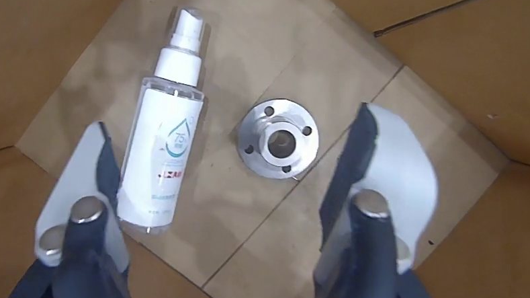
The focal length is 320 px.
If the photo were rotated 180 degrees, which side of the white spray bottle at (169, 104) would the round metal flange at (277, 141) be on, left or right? left
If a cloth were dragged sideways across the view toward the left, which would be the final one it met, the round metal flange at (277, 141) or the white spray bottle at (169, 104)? the white spray bottle
